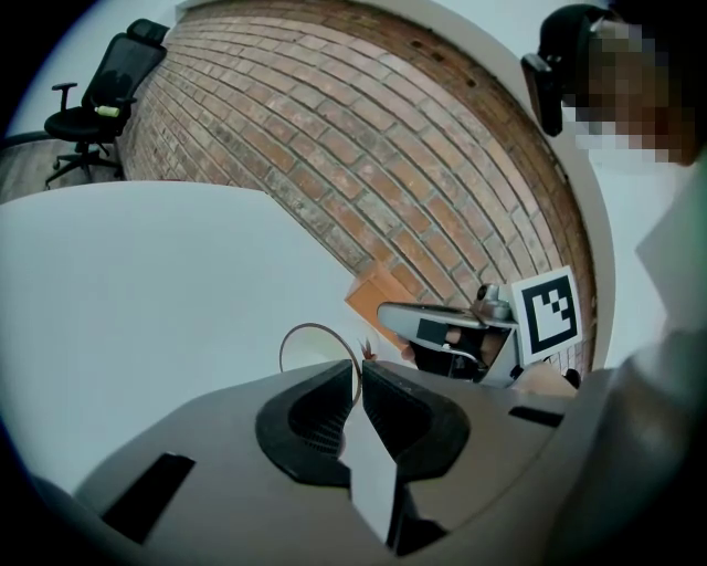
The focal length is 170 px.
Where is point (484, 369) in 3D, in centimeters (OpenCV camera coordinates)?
(11.1, 7.7, 11.5)

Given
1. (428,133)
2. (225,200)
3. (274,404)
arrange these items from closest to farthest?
(274,404), (225,200), (428,133)

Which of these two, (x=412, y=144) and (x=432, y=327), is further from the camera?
(x=412, y=144)

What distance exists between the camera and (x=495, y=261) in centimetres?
37.1

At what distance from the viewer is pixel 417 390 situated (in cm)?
6.5

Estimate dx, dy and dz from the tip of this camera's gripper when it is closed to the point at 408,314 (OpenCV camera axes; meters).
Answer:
(0.041, -0.022, 0.043)

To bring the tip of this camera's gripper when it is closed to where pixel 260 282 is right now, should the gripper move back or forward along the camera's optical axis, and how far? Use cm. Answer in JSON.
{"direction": "forward", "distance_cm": 8.0}

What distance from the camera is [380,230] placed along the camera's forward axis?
1.285 ft

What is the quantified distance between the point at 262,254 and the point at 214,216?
3.79 inches

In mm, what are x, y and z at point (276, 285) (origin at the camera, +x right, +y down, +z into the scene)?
(-106, 5, 209)

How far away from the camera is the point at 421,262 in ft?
1.32

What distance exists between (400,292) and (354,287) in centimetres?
12.1

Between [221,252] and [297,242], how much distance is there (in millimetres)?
177

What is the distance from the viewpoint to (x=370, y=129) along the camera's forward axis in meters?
0.31

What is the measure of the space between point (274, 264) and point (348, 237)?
0.22 metres

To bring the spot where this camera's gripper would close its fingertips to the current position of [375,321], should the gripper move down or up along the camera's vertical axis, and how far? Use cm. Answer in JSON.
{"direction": "down", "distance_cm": 2.3}

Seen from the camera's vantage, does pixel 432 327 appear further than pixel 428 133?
No

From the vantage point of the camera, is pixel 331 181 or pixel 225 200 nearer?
pixel 225 200

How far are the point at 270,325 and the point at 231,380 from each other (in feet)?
0.23

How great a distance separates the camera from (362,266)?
429 millimetres

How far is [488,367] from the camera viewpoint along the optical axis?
0.11m

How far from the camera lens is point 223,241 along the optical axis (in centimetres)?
18.2

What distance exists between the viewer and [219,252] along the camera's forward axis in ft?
0.55

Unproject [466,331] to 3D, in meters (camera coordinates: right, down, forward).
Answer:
(0.094, 0.042, 0.124)

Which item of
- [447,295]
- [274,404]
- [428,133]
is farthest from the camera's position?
[447,295]

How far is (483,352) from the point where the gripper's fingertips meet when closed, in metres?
0.10

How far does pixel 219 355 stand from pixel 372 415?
12.4cm
